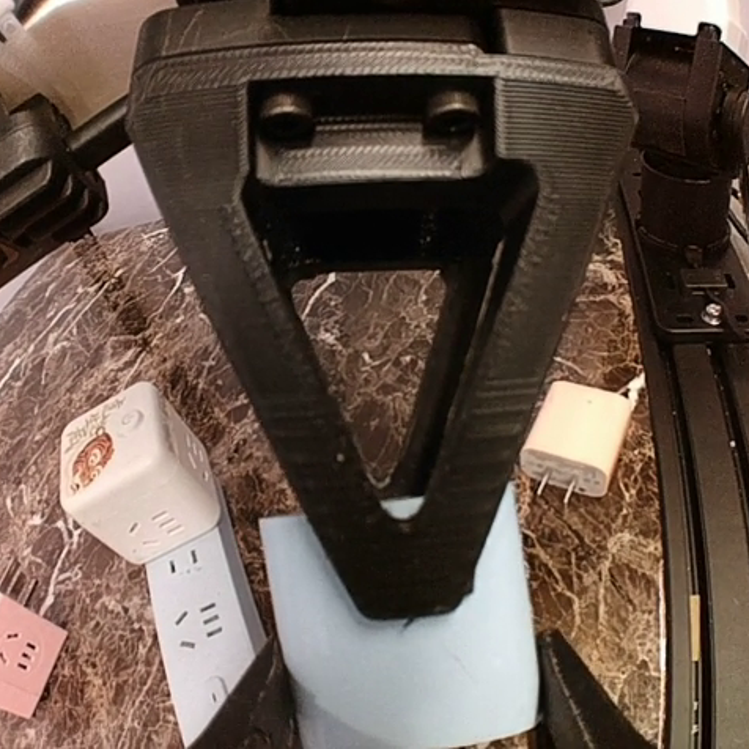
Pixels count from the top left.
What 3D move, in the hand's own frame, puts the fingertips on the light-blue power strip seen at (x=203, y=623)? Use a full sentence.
In the end effector's own frame, reaching the light-blue power strip seen at (x=203, y=623) takes a move of 92 millimetres left, 94 millimetres down and 79 millimetres forward.
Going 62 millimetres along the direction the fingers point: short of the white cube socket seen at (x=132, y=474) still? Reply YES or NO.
YES
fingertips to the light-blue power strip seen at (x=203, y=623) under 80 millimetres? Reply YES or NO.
NO
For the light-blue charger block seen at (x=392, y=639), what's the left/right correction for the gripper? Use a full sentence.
Laterally, the light-blue charger block seen at (x=392, y=639) lies away from the gripper tips by 5 millimetres left.
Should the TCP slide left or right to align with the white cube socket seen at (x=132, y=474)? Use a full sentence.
The lateral correction needed for the white cube socket seen at (x=132, y=474) is to the left.
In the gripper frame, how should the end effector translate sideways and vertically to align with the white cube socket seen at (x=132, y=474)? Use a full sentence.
The in-plane displacement from the gripper axis to the white cube socket seen at (x=132, y=474) amounts to 114 millimetres left and 29 millimetres down.
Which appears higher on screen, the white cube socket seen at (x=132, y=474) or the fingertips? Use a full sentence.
In the photo, the white cube socket seen at (x=132, y=474) appears higher than the fingertips.
